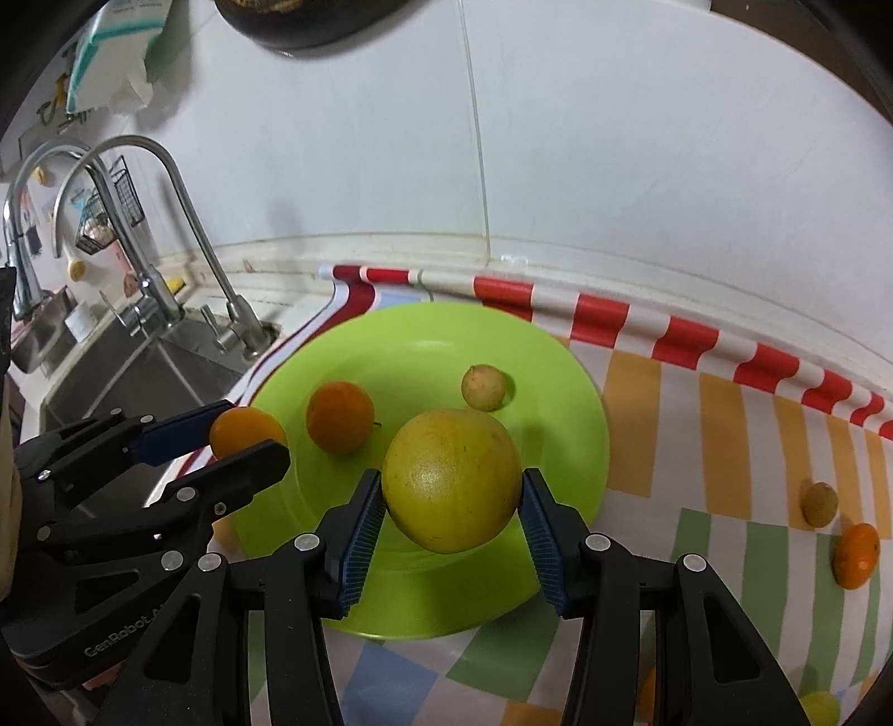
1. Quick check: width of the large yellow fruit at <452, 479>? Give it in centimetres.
I'd say 4.6 centimetres.
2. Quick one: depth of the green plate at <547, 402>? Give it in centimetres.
It's about 18.9 centimetres away.
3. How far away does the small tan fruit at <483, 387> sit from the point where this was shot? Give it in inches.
Depth: 7.3 inches.
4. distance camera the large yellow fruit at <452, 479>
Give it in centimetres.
Somewhere near 10.0 centimetres.
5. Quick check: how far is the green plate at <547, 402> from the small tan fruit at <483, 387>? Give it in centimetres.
Just about 3.8 centimetres.
